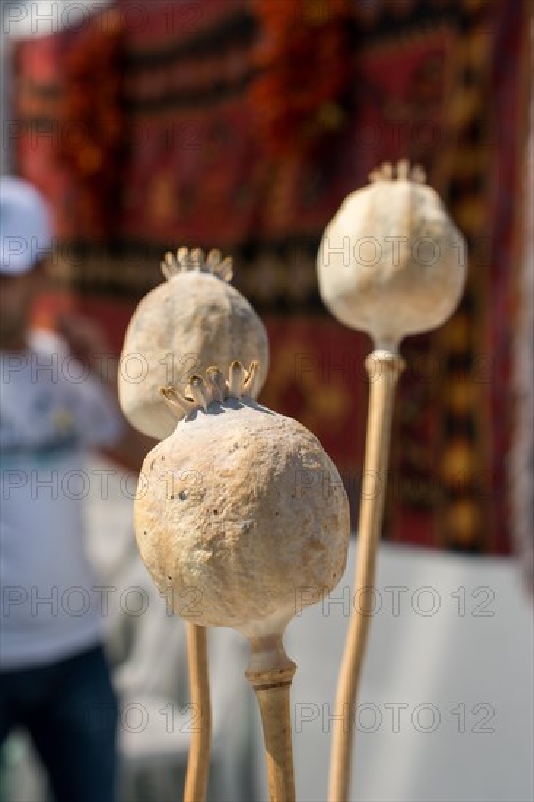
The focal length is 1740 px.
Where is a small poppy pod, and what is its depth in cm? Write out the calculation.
Location: (240, 508)
Endpoints: (210, 368), (266, 633)
Apparent span = sqrt((266 - 210)^2 + (633 - 368)^2) = 271 px
Actual span: about 5.3 cm
Depth = focal length * actual span / apparent span = 1740 * 5.3 / 271 = 34.0 cm
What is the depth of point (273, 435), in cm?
33.9
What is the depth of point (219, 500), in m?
0.337
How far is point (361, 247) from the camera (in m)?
0.394
